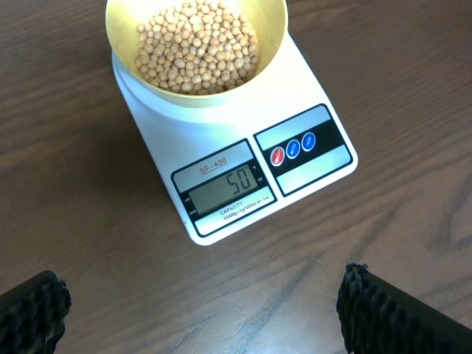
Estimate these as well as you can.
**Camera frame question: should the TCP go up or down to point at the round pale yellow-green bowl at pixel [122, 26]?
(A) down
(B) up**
(B) up

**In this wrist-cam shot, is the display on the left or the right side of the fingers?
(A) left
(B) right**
(B) right

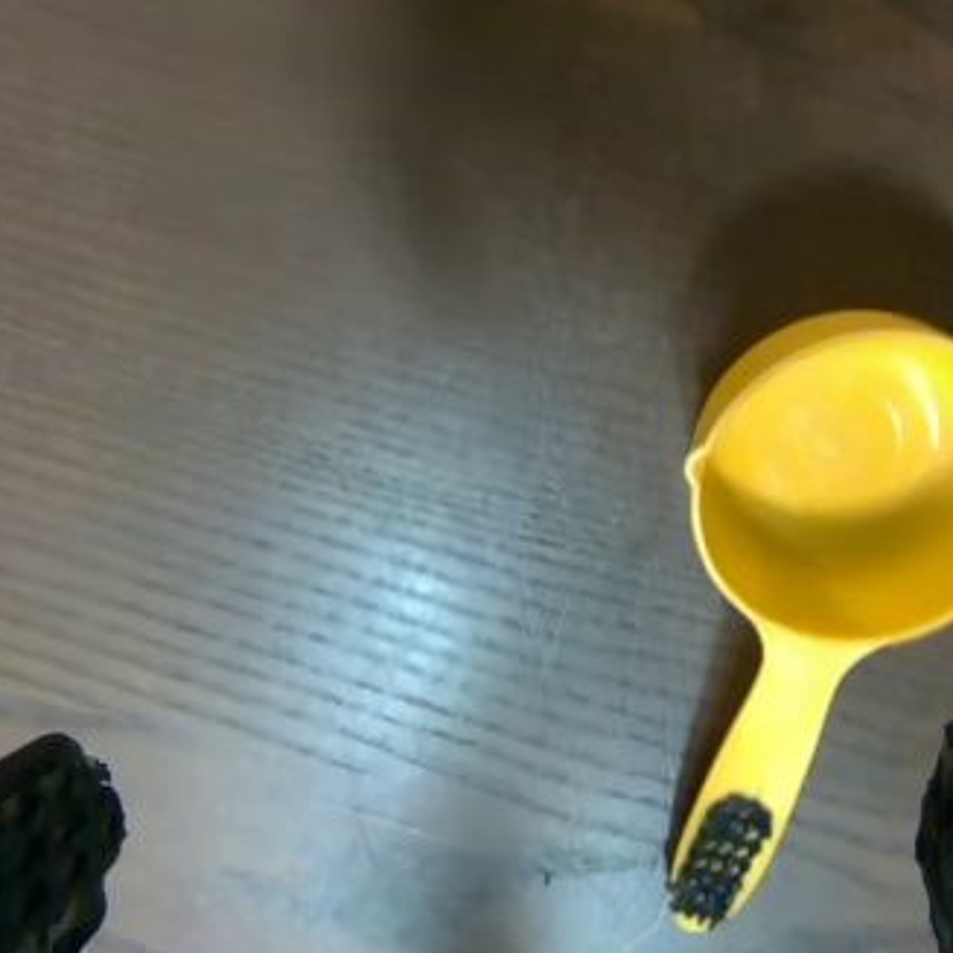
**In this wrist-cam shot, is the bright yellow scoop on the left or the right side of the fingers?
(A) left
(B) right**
(B) right

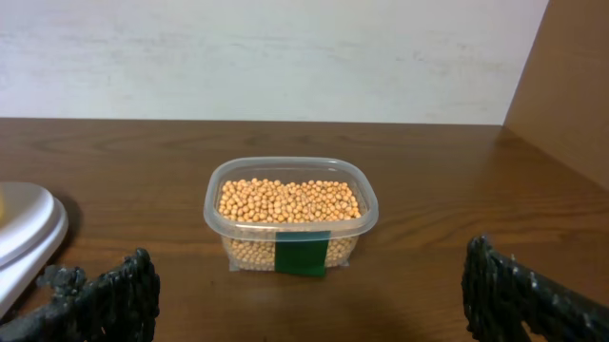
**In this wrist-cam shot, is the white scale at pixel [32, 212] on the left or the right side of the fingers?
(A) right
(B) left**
(B) left

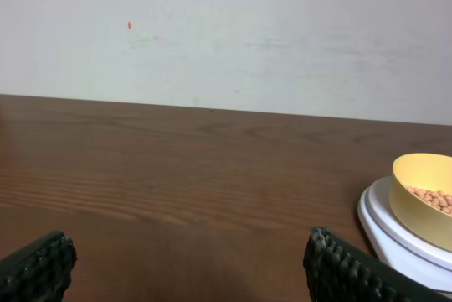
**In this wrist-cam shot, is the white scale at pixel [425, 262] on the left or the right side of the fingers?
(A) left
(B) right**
(B) right

